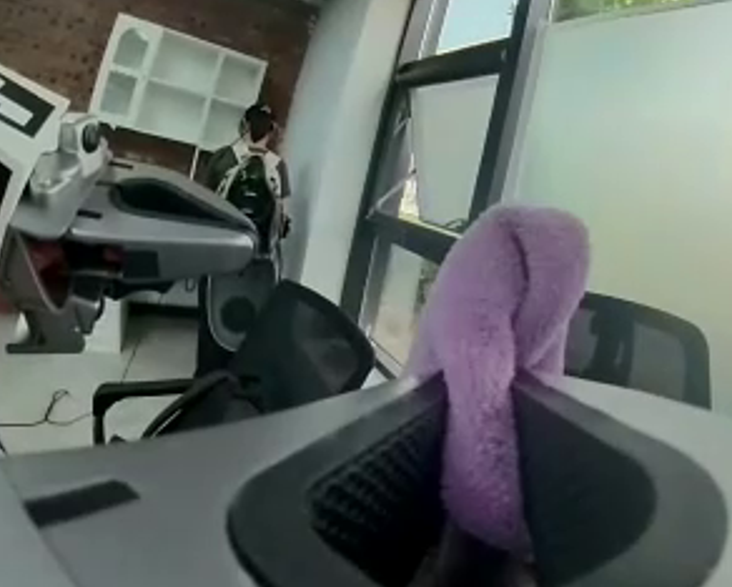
> What's the straight distance from the spot at pixel (668,63) over to the spot at pixel (495,395)? Answer in centimeters.
Around 120.1 centimeters
> Which is at a greater distance from the camera, the spot at pixel (495,395) or the spot at pixel (465,81)?
The spot at pixel (465,81)
> Quick one: the spot at pixel (668,63) or the spot at pixel (201,272), which is farther out from the camera?
The spot at pixel (668,63)
> Which lies at the greater depth: the spot at pixel (422,11) or the spot at pixel (560,282)?
The spot at pixel (422,11)
> The spot at pixel (617,51) is how far from the camera? Answer in centimeters.
Around 83.8 centimeters
